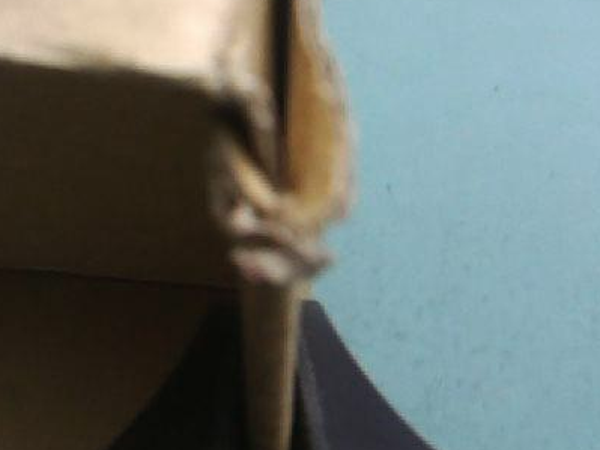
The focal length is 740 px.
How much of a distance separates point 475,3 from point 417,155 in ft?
0.42

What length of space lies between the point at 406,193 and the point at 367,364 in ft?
0.29

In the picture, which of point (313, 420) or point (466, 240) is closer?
point (313, 420)

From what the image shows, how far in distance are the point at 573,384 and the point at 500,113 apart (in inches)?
5.59

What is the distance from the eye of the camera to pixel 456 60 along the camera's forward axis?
0.40m

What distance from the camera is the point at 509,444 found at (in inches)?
11.01

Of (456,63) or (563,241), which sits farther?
(456,63)

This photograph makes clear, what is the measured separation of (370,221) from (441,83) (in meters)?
0.10

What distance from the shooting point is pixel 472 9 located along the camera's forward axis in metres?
0.43

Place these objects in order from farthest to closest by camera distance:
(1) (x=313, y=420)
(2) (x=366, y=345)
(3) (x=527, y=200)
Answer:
(3) (x=527, y=200) > (2) (x=366, y=345) > (1) (x=313, y=420)

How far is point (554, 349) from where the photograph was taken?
30.5 centimetres

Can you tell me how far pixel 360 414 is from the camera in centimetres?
8.7

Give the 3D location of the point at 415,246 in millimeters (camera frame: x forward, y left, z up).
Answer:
(325, -50, -9)

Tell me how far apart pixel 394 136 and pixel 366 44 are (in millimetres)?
67

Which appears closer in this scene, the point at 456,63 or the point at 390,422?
the point at 390,422

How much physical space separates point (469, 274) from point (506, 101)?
11.1 centimetres

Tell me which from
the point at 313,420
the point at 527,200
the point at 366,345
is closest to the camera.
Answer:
the point at 313,420

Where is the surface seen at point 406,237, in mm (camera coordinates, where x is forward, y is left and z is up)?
(328, -46, -5)

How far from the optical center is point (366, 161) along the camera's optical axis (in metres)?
0.35

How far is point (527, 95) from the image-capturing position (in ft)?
1.28

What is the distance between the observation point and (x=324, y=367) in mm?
98

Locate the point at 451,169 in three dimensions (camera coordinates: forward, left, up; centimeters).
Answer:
(35.3, -7.1, 2.6)

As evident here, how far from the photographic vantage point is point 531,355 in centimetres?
30.2
